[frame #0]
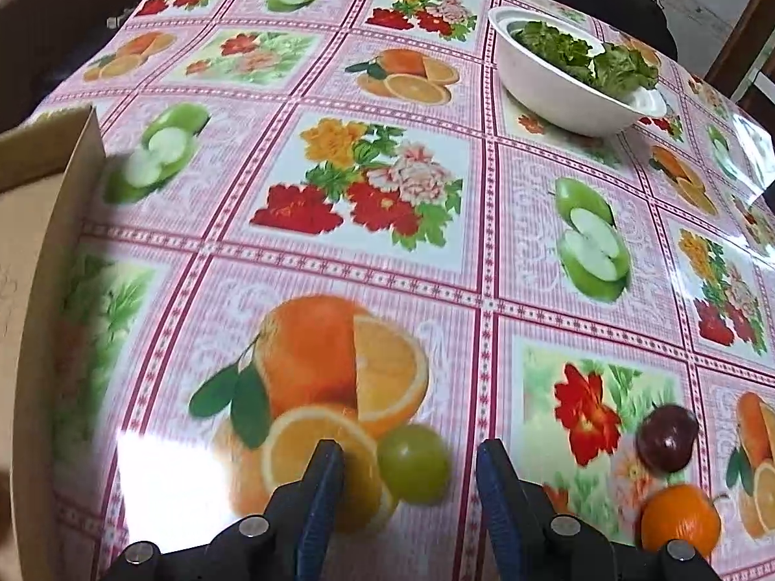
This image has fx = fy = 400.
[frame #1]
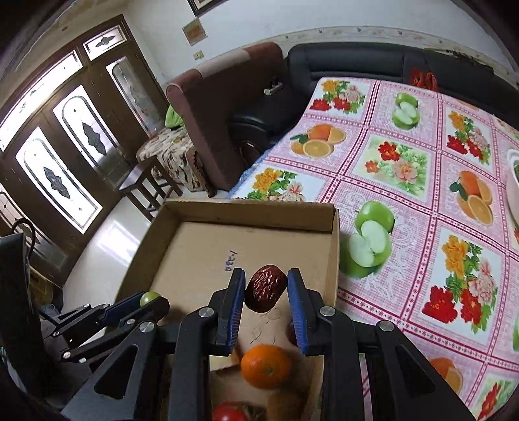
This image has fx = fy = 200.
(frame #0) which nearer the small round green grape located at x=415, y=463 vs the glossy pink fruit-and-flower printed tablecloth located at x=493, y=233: The small round green grape
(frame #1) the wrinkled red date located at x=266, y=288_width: 2.2 cm
